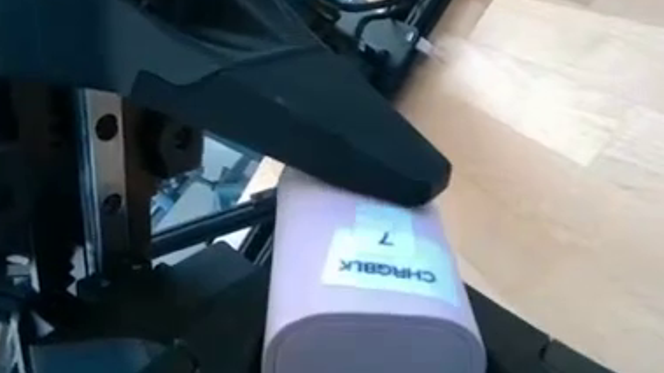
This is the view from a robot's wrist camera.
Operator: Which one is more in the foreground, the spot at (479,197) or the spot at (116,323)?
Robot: spot at (116,323)
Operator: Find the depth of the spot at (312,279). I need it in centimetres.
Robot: 7.0
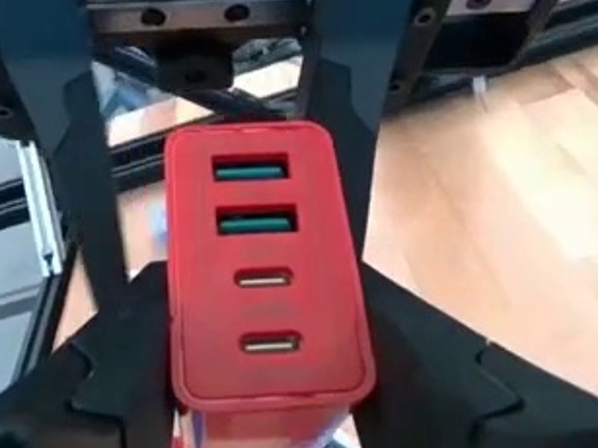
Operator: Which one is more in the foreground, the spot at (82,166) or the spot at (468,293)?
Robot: spot at (82,166)
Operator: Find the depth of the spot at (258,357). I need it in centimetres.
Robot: 8.6
